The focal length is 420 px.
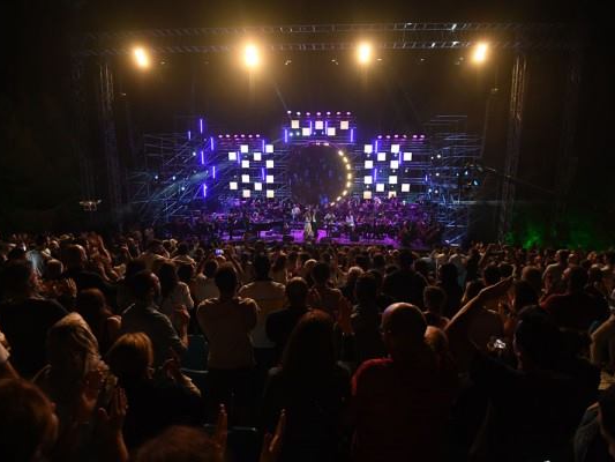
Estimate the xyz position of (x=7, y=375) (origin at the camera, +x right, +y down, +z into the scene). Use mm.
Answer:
(-1685, 814, 2371)

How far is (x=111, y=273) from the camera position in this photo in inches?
229

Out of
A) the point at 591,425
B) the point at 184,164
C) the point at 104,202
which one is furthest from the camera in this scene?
the point at 184,164

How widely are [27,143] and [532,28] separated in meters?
18.1

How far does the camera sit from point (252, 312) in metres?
3.42

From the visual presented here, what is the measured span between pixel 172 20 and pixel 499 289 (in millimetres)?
13335

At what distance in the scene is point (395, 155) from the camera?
21671mm

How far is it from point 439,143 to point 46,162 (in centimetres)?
1734

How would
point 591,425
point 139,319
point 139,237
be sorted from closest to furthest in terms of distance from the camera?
1. point 591,425
2. point 139,319
3. point 139,237

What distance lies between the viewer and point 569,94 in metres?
13.5

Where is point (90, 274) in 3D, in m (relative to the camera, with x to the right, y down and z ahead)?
(-2.32, 0.46, 4.51)

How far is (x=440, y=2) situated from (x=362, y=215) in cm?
1049

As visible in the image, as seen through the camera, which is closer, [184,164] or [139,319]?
[139,319]

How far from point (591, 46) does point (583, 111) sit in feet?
7.37

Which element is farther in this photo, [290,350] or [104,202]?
[104,202]

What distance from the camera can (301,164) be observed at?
896 inches

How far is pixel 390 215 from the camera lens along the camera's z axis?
2040cm

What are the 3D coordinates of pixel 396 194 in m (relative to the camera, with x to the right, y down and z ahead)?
(4.69, -1.91, 21.87)

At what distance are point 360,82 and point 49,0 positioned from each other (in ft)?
47.3

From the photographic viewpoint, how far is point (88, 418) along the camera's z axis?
1.77 meters

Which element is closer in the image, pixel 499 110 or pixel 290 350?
pixel 290 350

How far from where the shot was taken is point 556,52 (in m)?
15.5

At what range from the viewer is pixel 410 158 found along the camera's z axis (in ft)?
69.4
